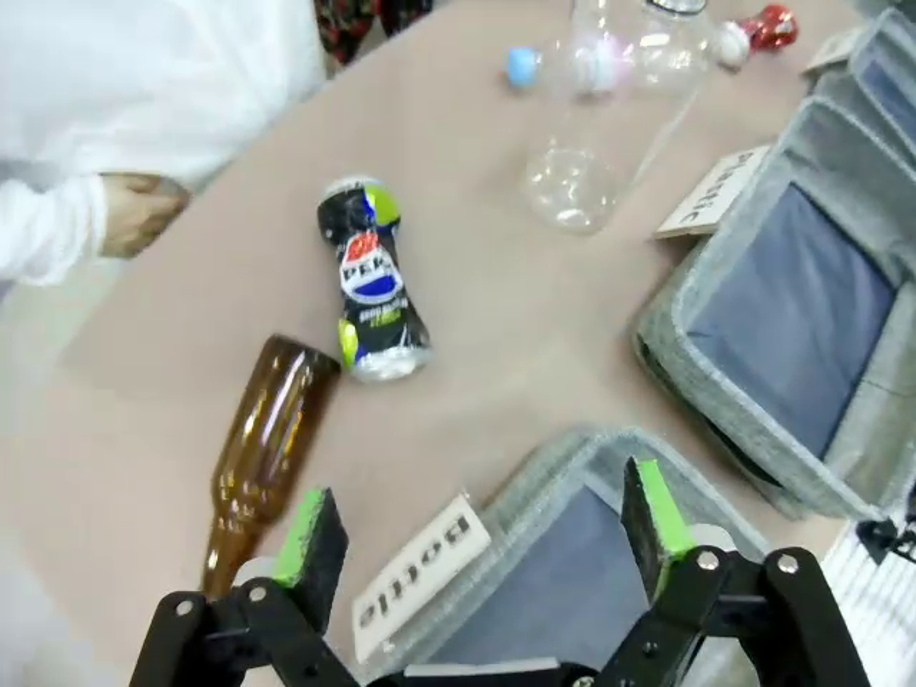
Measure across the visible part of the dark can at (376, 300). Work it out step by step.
True size: about 13.5 cm
Edges: (355, 178), (390, 378)
Size in the image = sqrt((390 - 355)^2 + (378 - 178)^2) = 203 px
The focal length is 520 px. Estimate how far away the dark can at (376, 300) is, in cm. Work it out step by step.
Distance = focal length * true size / size in the image = 520 * 13.5 / 203 = 34.6 cm
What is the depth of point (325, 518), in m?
0.127
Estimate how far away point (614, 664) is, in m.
0.068
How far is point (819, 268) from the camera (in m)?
0.387
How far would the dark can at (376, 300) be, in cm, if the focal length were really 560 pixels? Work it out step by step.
Distance = focal length * true size / size in the image = 560 * 13.5 / 203 = 37.2 cm
